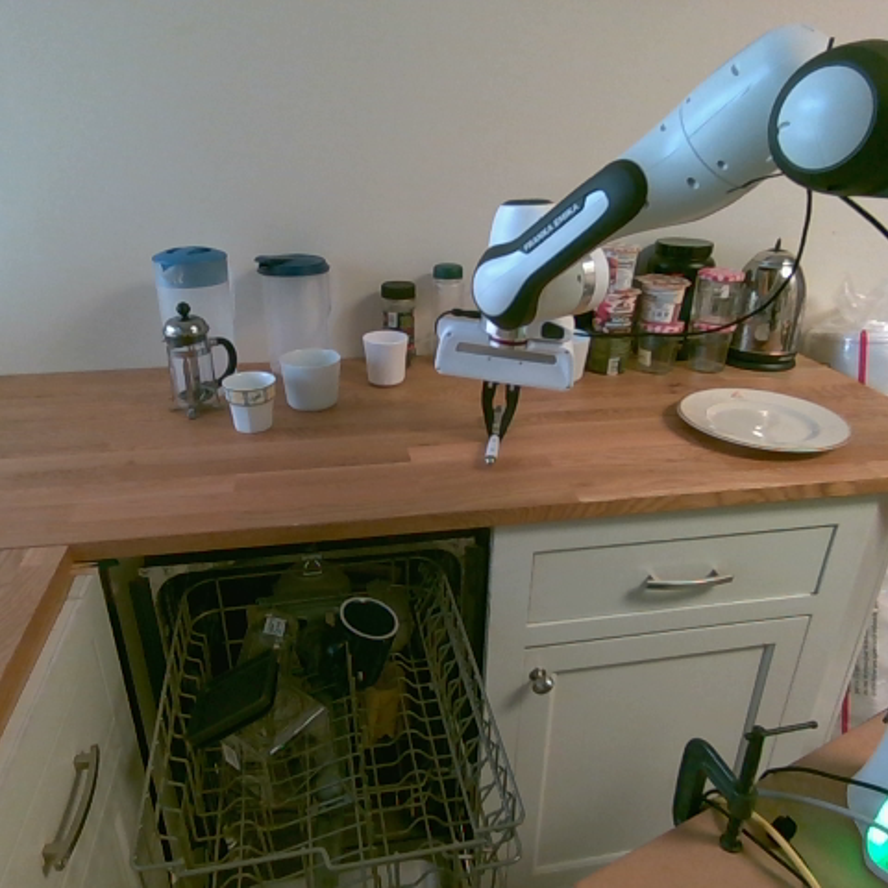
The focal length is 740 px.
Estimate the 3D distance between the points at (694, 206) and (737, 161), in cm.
6.0
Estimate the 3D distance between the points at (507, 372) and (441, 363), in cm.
9.6
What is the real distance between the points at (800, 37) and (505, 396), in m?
0.568
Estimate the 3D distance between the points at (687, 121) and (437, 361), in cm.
47.0
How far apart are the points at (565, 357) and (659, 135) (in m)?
0.357
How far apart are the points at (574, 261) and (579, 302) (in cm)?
11.7
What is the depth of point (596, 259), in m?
0.887
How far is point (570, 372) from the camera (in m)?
1.023
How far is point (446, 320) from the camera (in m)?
1.046
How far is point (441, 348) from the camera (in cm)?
105.2
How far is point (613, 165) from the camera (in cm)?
72.3
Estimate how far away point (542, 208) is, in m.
0.918
